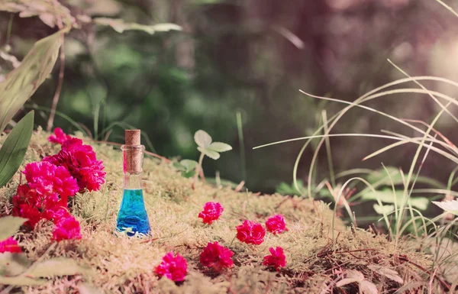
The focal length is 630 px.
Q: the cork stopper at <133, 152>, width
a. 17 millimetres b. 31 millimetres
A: a
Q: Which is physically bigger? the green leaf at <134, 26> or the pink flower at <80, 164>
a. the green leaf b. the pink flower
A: a
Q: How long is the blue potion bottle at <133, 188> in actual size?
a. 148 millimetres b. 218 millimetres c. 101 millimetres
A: c
